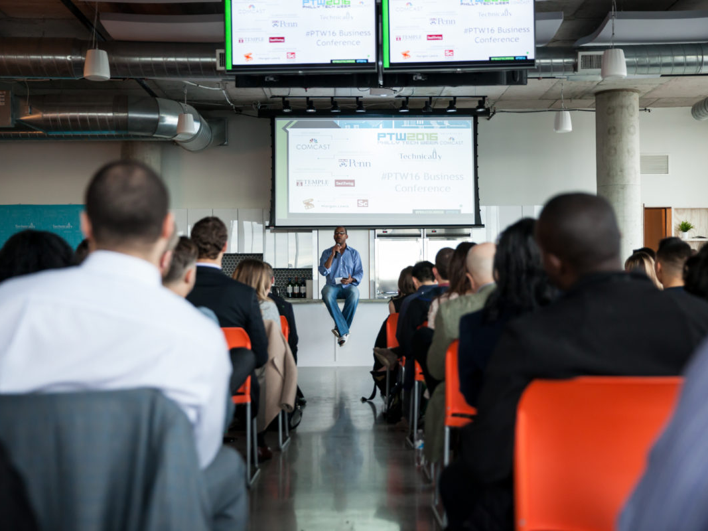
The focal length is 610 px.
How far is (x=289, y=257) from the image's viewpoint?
9.35 m

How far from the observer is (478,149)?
947 centimetres

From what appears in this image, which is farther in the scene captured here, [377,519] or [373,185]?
[373,185]

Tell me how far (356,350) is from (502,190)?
13.3 feet

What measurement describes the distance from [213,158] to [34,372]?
8.93 m

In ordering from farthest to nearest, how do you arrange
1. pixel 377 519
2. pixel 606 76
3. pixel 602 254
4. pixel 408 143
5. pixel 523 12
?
pixel 408 143 → pixel 606 76 → pixel 523 12 → pixel 377 519 → pixel 602 254

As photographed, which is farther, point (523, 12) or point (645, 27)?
point (645, 27)

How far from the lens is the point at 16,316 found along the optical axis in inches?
41.5

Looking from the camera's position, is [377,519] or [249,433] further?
[249,433]

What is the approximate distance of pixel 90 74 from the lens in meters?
5.07

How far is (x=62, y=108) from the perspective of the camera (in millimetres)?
7514

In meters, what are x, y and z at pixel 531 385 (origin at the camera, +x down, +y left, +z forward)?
(0.24, -0.35, 1.21)

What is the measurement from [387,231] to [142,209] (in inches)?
308

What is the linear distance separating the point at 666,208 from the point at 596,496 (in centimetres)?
958

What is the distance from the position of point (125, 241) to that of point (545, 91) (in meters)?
8.36

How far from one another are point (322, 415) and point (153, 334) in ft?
12.8

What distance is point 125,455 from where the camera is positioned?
3.32 feet

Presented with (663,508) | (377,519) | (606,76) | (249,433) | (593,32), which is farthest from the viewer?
(593,32)

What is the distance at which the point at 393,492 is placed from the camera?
301 cm

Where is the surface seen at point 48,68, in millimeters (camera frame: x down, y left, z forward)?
(-1855, 2874, 5764)

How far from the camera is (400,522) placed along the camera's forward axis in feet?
8.58

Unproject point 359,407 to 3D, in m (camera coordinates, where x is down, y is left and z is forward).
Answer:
(1.19, -0.04, 5.13)

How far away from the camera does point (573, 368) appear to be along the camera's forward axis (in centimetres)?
125
